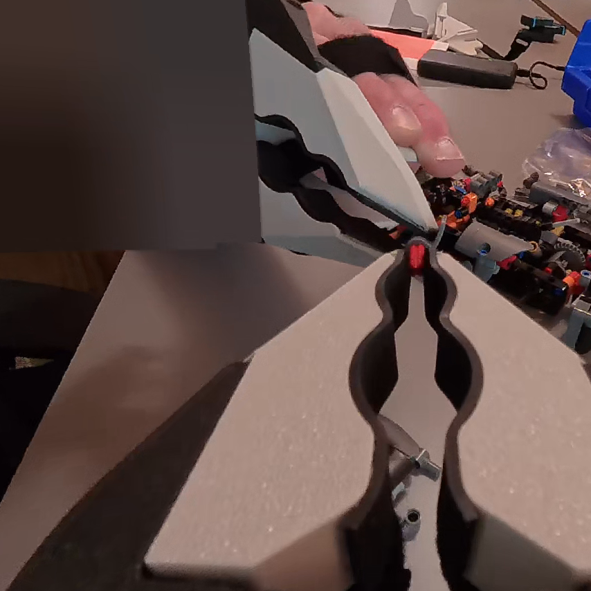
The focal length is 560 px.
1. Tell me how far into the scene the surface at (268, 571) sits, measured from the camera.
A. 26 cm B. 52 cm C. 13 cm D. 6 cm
D.
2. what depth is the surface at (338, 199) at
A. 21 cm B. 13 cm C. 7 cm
A.
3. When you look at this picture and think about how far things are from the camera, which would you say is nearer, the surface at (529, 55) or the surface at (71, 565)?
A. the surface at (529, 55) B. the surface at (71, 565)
B.
